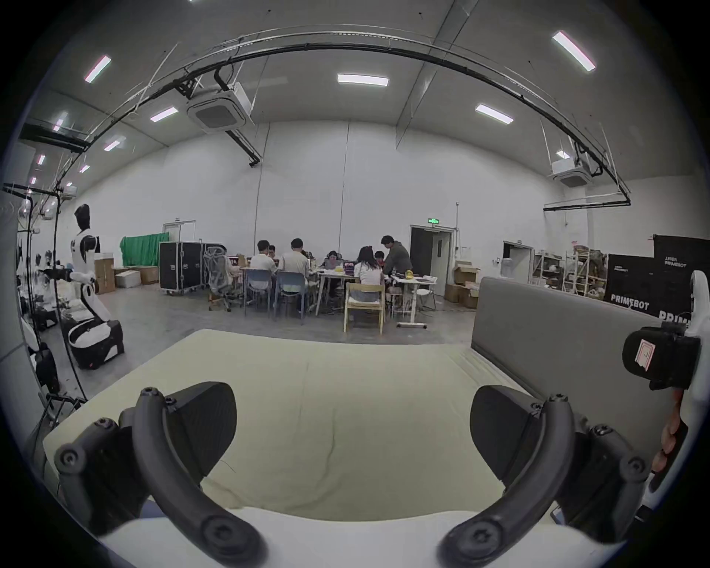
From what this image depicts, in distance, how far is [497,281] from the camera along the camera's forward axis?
3.726 ft

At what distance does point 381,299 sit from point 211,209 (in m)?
6.156

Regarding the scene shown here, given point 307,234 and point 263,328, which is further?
point 307,234

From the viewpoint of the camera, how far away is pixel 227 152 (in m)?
5.222

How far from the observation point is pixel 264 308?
149.05 inches

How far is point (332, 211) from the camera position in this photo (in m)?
5.773

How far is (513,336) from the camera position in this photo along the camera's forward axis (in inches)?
36.50

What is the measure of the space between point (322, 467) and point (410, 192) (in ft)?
21.622

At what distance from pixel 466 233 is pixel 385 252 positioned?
286.3cm

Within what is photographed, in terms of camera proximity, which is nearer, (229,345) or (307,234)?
(229,345)

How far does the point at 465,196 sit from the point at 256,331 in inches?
275.11

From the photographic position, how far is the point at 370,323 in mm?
3446

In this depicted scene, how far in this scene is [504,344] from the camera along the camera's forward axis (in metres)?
0.986

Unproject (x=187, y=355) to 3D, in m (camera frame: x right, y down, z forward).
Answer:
(-0.941, 0.398, 0.890)

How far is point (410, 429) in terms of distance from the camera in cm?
60.3

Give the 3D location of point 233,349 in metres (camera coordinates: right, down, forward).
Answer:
(-0.729, 0.385, 1.086)

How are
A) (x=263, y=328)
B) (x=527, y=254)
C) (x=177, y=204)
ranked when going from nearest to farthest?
(x=263, y=328), (x=177, y=204), (x=527, y=254)
